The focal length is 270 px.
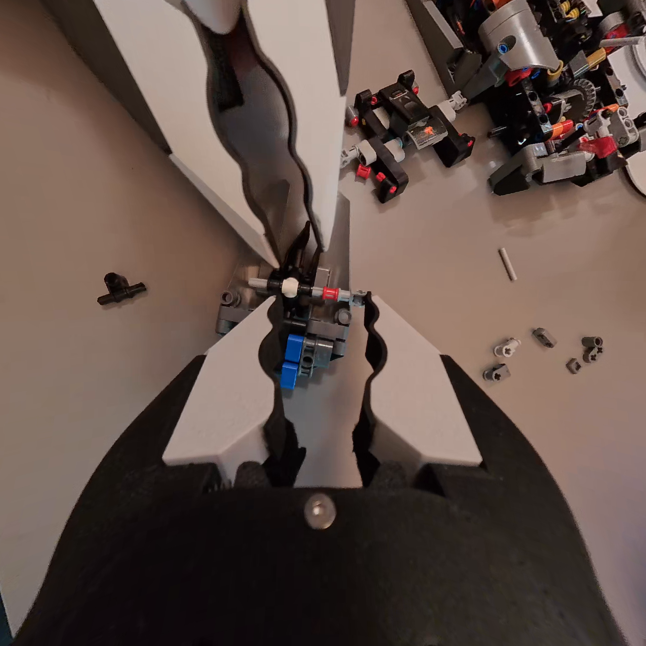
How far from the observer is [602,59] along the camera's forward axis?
17.4 cm

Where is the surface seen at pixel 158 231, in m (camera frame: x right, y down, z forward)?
(-0.097, -0.054, 0.161)

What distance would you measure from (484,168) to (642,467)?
0.24 meters

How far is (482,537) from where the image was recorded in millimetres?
46

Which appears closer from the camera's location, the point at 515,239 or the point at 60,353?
the point at 60,353

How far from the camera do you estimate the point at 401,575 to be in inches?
1.65

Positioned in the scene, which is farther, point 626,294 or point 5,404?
point 626,294

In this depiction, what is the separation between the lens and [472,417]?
0.07m

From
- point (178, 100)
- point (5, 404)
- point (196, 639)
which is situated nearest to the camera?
point (196, 639)

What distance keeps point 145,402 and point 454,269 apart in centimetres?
20.8

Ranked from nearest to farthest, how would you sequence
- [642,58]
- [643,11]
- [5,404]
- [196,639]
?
[196,639]
[5,404]
[643,11]
[642,58]

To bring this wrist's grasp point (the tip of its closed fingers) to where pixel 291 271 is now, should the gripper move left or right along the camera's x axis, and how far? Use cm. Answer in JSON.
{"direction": "left", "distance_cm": 1.8}

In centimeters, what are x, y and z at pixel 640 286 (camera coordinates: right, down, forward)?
(23.9, -2.7, 20.4)

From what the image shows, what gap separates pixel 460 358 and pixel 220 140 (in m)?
0.18

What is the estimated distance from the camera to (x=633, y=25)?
169mm

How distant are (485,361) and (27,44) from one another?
34.0 cm

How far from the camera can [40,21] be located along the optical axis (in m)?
0.16

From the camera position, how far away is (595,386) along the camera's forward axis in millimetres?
191

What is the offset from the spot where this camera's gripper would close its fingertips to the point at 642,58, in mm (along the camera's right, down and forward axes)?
(249, -192, 60)

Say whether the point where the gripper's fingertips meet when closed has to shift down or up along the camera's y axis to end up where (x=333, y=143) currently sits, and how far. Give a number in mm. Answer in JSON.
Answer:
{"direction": "up", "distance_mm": 60}

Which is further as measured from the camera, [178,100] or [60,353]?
[60,353]

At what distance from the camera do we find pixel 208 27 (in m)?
0.12

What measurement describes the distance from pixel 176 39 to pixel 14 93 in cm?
15.2

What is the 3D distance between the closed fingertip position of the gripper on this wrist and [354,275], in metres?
0.03

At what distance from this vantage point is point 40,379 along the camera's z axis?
5.70 inches

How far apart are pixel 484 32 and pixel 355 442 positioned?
256 mm

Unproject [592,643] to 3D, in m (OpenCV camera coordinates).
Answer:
(0.039, 0.046, 0.039)
